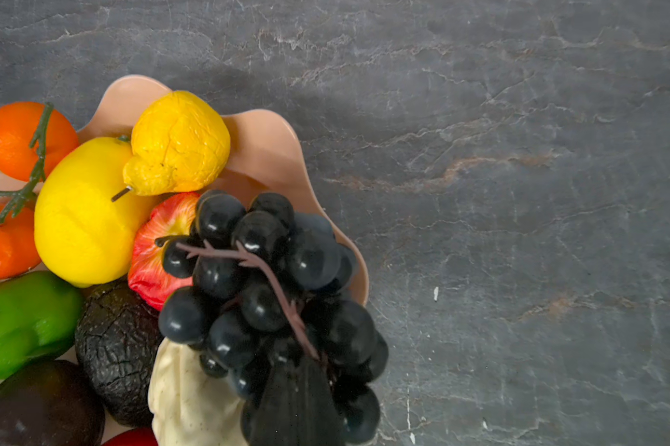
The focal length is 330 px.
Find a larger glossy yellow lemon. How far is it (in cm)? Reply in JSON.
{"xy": [87, 226], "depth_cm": 17.4}
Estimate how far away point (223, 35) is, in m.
0.28
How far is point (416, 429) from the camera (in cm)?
21.6
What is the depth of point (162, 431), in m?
0.13
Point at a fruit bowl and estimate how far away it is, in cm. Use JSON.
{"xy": [267, 160], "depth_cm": 20.3}
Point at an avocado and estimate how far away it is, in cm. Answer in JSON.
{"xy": [119, 336], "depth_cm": 17.9}
